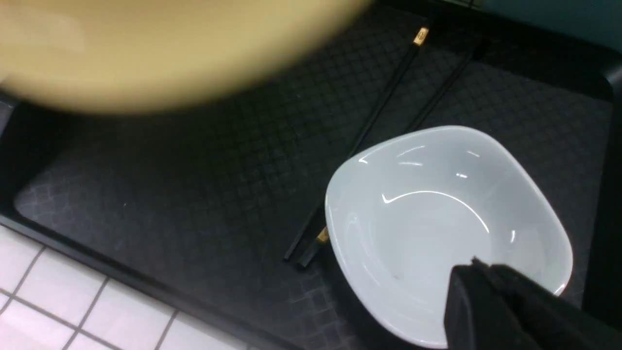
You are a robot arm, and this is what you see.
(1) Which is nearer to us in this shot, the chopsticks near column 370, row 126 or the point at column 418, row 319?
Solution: It looks like the point at column 418, row 319 is nearer.
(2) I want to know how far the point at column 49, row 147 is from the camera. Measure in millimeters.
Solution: The camera is 322 millimeters from the point at column 49, row 147.
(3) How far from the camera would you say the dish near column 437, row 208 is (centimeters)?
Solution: About 29.5 centimeters.
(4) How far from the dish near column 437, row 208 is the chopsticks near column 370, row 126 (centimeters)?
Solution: It comes to 8.1 centimeters.
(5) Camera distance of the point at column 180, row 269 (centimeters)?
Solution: Somewhere near 27.9 centimeters.
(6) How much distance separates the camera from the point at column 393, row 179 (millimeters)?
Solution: About 294 millimeters from the camera.
